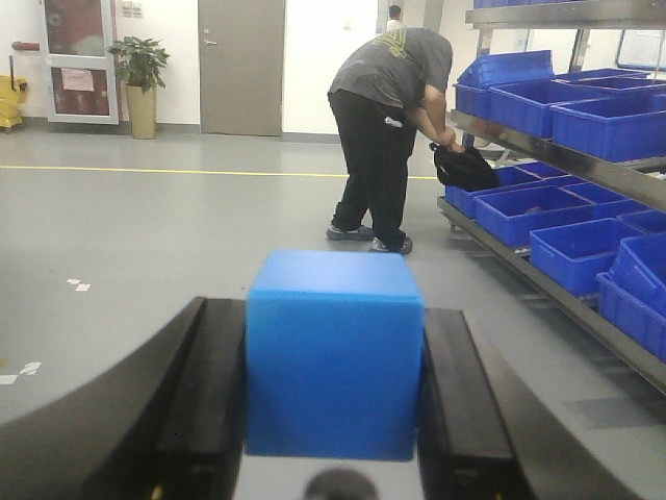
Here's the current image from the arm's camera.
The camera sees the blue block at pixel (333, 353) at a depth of 0.1 metres.
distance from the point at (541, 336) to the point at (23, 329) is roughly 2.0 metres
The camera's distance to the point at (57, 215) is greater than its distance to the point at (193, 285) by 0.7 metres.
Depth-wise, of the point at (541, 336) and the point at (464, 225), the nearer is the point at (541, 336).
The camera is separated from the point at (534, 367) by 1.9 metres.
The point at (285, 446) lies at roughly 0.1 metres from the camera.
